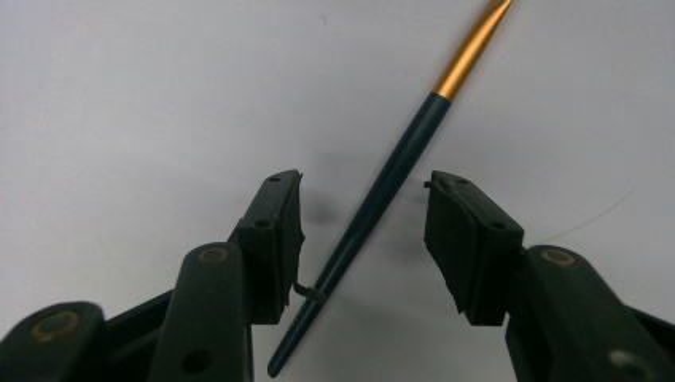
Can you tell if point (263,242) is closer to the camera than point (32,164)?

Yes

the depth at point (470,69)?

4.1 inches

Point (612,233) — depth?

4.3 inches

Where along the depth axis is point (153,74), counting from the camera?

4.6 inches

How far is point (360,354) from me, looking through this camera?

4.8 inches

